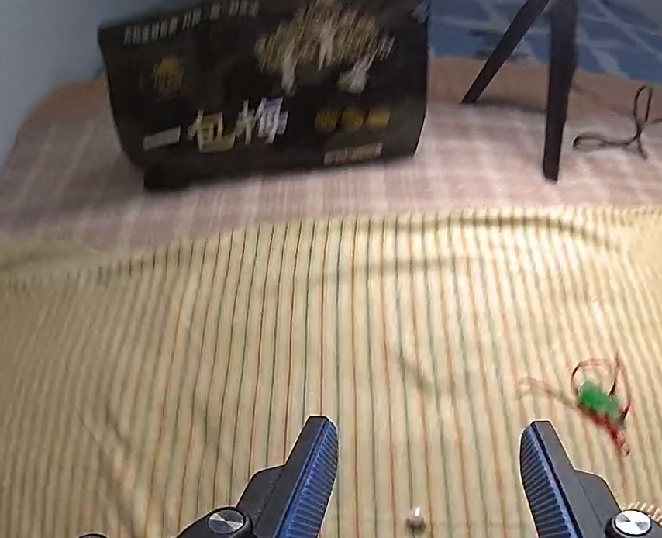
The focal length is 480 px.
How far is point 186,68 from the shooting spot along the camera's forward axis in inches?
12.14

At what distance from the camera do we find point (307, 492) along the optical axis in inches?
3.55

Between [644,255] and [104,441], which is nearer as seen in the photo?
[104,441]

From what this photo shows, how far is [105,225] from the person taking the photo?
0.349 metres

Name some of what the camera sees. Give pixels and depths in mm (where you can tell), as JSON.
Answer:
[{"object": "black tripod", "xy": [560, 53], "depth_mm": 326}, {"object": "black printed box", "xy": [269, 84], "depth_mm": 328}, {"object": "small pale ring", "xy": [416, 516]}]

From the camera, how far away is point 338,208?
34.8 centimetres

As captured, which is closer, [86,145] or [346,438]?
[346,438]

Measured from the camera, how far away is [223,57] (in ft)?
1.012

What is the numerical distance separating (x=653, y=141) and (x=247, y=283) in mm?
432

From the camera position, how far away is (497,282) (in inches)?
11.70

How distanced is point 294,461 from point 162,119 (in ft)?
0.987

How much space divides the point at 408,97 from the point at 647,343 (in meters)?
0.248

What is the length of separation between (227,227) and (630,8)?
103.7 centimetres

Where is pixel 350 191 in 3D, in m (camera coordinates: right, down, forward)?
(0.014, -0.058, 0.360)

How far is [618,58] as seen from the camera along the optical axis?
1.914ft

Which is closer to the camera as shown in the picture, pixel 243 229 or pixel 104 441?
pixel 104 441

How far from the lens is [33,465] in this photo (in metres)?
0.229

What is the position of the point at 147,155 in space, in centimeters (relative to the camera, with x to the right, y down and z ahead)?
(-14.3, -8.7, 34.1)
